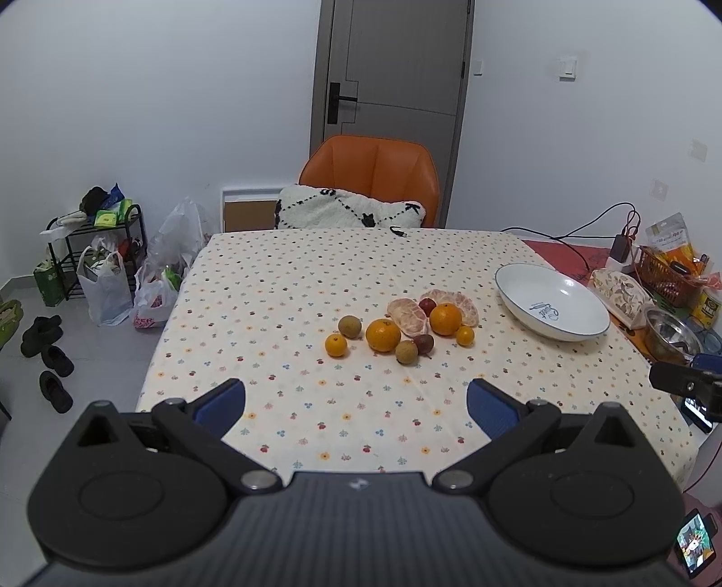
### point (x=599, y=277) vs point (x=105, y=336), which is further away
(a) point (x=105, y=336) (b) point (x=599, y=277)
(a) point (x=105, y=336)

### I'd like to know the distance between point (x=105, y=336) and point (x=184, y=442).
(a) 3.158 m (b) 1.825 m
(b) 1.825 m

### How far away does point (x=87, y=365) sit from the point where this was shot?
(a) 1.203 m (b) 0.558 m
(a) 1.203 m

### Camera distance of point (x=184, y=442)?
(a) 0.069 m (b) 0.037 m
(a) 0.069 m

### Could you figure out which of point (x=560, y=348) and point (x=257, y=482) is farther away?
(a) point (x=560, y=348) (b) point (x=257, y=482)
(a) point (x=560, y=348)

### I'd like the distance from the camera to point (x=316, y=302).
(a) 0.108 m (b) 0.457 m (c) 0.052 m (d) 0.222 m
(b) 0.457 m

